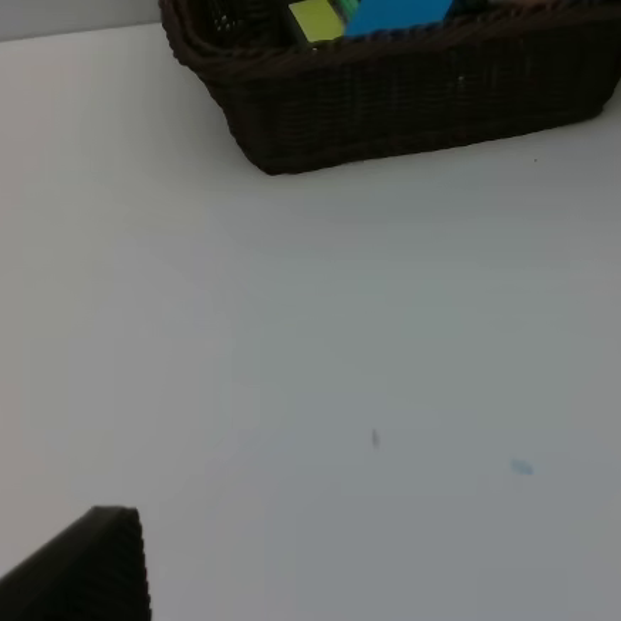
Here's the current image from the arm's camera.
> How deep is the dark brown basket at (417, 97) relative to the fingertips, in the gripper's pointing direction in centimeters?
40.1
